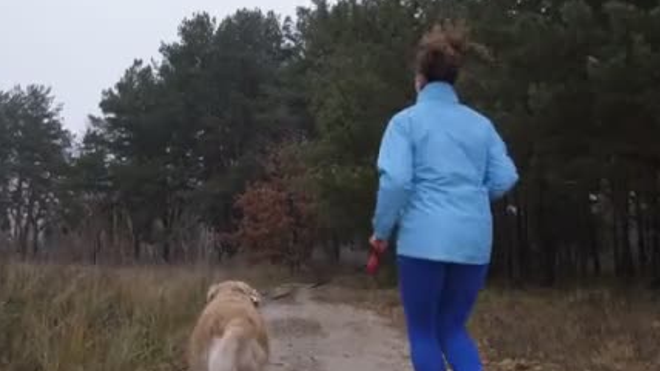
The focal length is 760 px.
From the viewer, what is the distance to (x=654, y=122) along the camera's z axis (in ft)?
32.1

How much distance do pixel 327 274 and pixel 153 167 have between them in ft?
36.3

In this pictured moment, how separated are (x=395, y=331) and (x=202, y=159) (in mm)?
27511

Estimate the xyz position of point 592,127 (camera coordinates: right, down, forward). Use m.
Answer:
(3.41, -0.76, 10.02)

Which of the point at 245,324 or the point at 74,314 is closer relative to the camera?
the point at 245,324

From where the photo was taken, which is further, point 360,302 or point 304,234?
point 304,234

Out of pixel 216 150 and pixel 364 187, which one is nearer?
pixel 364 187

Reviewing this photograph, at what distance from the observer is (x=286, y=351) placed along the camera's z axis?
8445mm

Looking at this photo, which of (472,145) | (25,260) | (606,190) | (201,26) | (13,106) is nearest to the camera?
(472,145)

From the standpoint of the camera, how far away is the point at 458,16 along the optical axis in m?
12.5

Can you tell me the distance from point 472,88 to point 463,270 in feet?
28.9

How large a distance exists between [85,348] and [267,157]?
91.2 ft

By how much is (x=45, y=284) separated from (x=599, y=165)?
7174mm

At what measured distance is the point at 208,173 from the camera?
3751 centimetres

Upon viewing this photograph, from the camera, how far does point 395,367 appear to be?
290 inches

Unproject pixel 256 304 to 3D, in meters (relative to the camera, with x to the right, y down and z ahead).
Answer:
(-0.50, 0.81, 5.18)

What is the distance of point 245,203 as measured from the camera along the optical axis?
31.3 metres

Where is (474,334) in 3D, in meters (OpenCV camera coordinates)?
(1.90, 1.98, 10.06)

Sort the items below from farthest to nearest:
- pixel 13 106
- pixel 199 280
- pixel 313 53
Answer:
pixel 13 106 > pixel 313 53 > pixel 199 280

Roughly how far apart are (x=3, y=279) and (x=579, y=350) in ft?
17.5

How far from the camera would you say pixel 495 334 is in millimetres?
9365

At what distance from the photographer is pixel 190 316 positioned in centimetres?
905

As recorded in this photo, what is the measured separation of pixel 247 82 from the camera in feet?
120
